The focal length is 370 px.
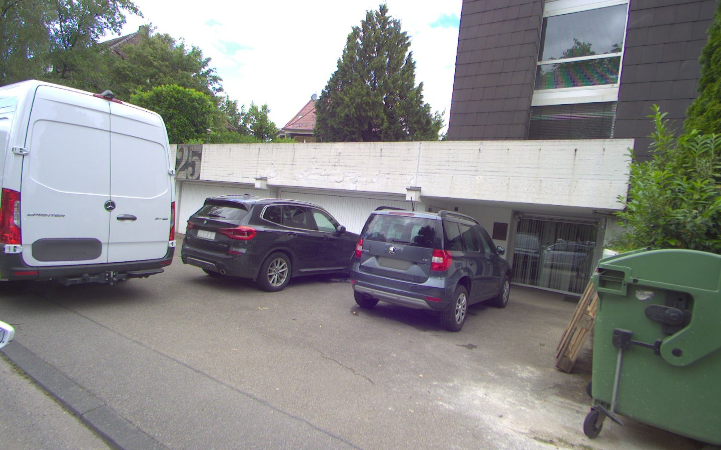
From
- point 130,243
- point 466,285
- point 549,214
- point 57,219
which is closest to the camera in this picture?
point 57,219

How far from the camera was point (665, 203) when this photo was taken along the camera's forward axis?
376 cm

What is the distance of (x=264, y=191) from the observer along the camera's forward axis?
1294cm

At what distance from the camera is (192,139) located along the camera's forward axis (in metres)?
15.3

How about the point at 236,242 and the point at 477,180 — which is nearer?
the point at 236,242

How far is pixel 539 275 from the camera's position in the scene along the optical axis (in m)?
10.5

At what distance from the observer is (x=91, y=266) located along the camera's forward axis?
15.0ft

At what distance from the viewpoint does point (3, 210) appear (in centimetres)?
398

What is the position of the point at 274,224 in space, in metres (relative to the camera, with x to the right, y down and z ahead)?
(-1.58, -0.19, 6.68)

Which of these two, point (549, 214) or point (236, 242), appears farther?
point (549, 214)

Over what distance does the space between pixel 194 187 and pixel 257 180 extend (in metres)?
4.60

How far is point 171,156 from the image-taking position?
5.46 metres

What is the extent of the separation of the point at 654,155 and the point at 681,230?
0.97 m

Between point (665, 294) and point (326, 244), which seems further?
point (326, 244)

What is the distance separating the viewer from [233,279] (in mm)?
7382

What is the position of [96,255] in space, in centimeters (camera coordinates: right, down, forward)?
(-332, 25, 463)

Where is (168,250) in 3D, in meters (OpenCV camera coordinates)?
(-2.83, 0.21, 5.43)

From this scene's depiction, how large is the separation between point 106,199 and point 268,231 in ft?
7.95

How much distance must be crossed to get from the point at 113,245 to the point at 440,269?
4.30 metres

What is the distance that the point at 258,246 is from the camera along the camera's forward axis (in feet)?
20.3

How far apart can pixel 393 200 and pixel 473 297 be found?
4937 millimetres

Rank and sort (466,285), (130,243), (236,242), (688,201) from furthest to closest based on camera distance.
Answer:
1. (236,242)
2. (466,285)
3. (130,243)
4. (688,201)

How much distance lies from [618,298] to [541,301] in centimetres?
629
